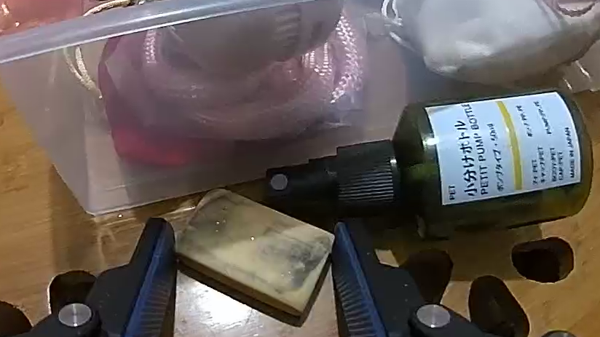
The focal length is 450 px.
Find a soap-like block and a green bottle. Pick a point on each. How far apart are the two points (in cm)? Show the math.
Soap-like block: pixel (234, 239), depth ≈ 11.9 cm
Green bottle: pixel (504, 161), depth ≈ 10.2 cm
Offset in the image plane ≈ 7.3 cm
Depth offset = 11.9 - 10.2 = 1.7 cm
Straight-line distance = sqrt(offset in the image plane^2 + depth offset^2) = sqrt(7.3^2 + 1.7^2) = 7.5 cm
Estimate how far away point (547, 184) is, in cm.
10.2
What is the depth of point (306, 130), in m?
0.130
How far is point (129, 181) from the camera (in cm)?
12.3
